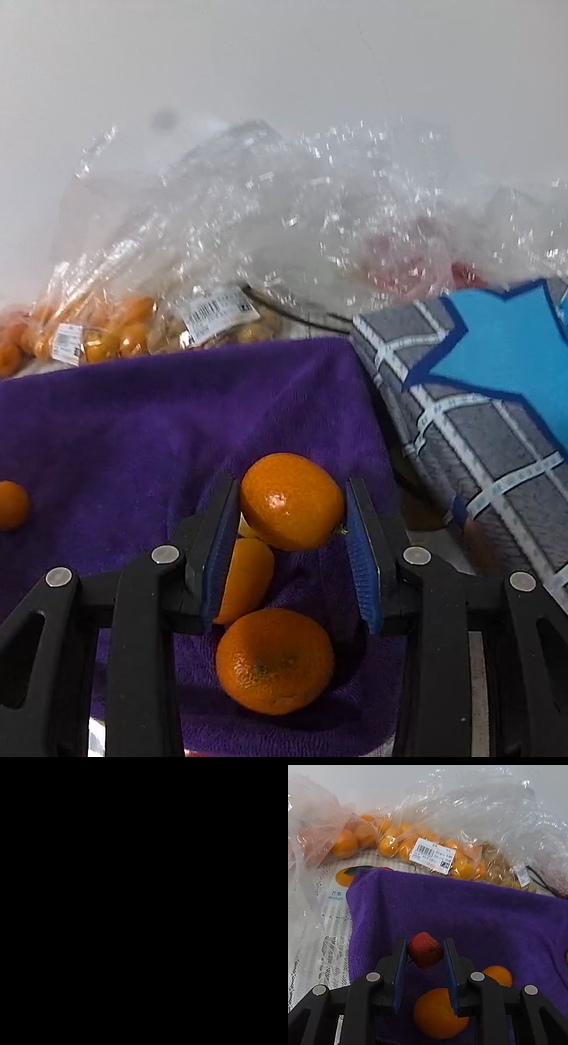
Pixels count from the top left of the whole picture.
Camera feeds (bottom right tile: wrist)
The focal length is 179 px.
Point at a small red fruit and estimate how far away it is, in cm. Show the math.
Location: (425, 953)
Edges: (412, 937), (436, 964)
Size in pixels = sqrt((436 - 412)**2 + (964 - 937)**2) = 36 px
Physical size ~ 2.4 cm
Distance from the camera = focal length * physical size / size in pixels = 179 * 2.4 / 36 = 11.9 cm
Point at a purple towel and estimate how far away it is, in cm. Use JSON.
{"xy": [485, 917], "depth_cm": 21.1}
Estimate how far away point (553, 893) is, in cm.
27.5
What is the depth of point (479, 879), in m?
0.257
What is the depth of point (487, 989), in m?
0.068
